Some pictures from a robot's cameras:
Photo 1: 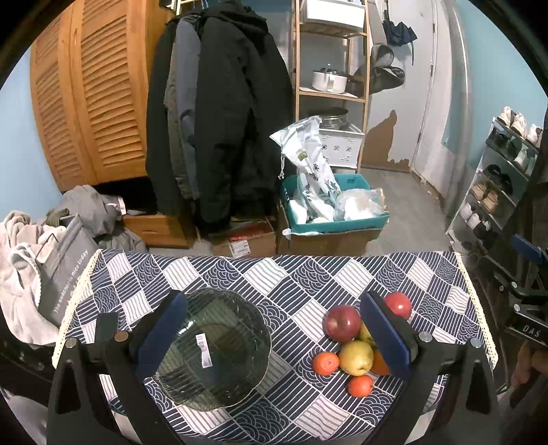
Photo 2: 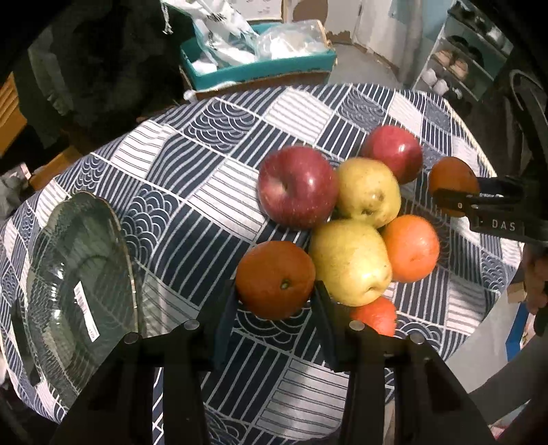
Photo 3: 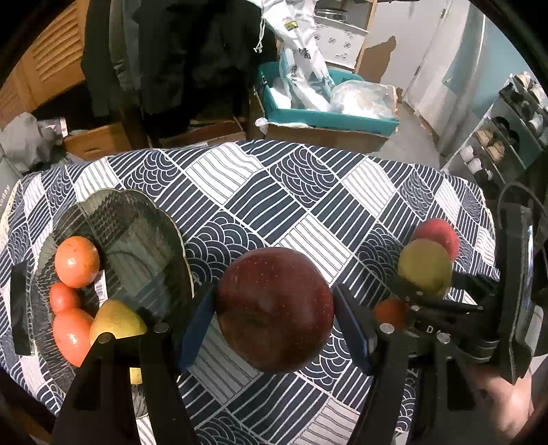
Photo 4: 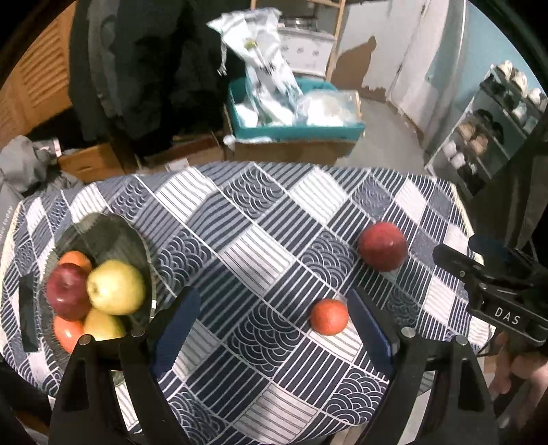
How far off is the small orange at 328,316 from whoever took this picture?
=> Maybe 0.216 meters.
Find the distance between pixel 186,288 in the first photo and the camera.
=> It's 0.445 meters away.
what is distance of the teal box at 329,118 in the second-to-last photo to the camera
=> It's roughly 0.400 meters from the lens.
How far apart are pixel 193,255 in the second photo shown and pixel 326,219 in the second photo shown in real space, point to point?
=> That's roughly 0.114 meters.
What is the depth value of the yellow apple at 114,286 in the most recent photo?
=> Close to 0.168 meters.
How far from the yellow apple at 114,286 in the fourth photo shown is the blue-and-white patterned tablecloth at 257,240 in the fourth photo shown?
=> I'd say 0.189 meters.
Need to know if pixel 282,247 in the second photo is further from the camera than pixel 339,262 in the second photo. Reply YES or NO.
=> NO.
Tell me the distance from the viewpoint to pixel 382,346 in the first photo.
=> It's roughly 0.080 meters from the lens.
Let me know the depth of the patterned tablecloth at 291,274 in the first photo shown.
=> 0.461 meters or so.
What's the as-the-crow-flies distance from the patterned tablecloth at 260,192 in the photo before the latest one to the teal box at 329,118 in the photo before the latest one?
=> I'd say 0.293 meters.
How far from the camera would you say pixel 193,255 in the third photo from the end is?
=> Maybe 0.168 meters.
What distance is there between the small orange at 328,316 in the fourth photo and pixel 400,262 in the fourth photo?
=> Estimated: 0.128 meters.
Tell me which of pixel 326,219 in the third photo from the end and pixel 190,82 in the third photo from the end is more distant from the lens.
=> Pixel 190,82 in the third photo from the end.
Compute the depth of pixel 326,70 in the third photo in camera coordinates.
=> Around 0.468 meters.
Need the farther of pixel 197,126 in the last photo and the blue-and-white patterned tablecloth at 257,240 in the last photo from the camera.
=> Pixel 197,126 in the last photo, it's more distant.
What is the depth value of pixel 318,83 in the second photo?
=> Approximately 0.444 meters.
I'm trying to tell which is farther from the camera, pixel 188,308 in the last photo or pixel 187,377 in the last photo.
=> Pixel 187,377 in the last photo, by depth.
